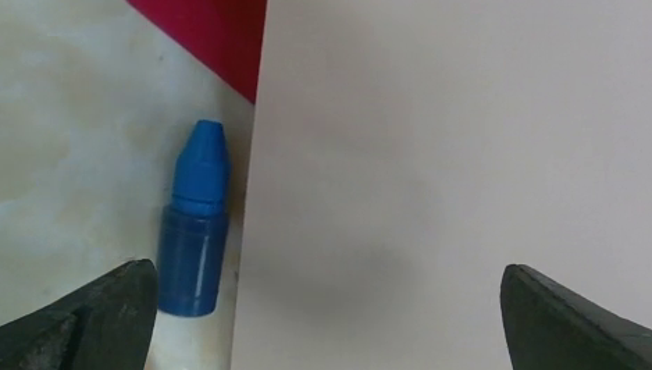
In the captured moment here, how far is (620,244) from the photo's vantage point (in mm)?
188

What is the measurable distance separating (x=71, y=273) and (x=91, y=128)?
47mm

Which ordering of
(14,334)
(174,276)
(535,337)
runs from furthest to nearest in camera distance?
(174,276), (535,337), (14,334)

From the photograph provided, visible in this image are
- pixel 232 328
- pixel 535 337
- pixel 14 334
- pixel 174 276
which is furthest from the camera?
pixel 232 328

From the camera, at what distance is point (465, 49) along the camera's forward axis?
0.175m

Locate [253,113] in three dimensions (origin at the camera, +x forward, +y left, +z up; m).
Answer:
(0.192, 0.023, 0.023)

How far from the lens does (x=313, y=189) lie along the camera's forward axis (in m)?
0.188

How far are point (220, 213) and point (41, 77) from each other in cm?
6.7

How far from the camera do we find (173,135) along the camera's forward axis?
0.619ft

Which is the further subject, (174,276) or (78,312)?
(174,276)

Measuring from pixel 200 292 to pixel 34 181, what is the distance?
0.062 metres

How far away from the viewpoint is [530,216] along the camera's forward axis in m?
0.186

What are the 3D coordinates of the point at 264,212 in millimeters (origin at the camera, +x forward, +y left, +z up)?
(191, 19, -9)

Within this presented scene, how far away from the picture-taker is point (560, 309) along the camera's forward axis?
0.112 metres

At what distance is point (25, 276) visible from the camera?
188 millimetres

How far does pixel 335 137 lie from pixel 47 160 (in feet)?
0.290

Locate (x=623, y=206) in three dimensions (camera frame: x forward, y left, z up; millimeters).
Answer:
(185, -92, -7)

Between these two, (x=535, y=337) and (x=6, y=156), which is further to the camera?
(x=6, y=156)

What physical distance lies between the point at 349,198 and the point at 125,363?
3.42 inches

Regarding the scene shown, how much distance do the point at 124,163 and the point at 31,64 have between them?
39 millimetres

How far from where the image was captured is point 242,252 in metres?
0.194

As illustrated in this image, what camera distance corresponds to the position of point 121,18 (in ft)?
0.591

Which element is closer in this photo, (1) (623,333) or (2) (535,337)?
(1) (623,333)
